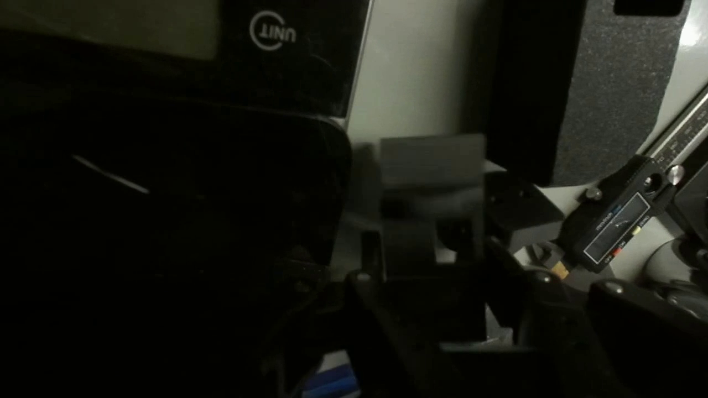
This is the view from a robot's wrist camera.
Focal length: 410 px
the digital caliper at [614, 231] camera distance	8.2 inches.
the rough-faced black block at [619, 93] distance to camera	5.6 inches.
how much farther point [456, 71] is than the small black block at [432, 166]	1.2 inches.
point [678, 171] farther than point [604, 41] by	3.1 inches.
estimated depth of point [399, 276]	5.9 inches.
viewer distance to point [392, 101]	6.7 inches.
line length the rough-faced black block at [619, 93] to the digital caliper at [614, 231]	3.7 inches.
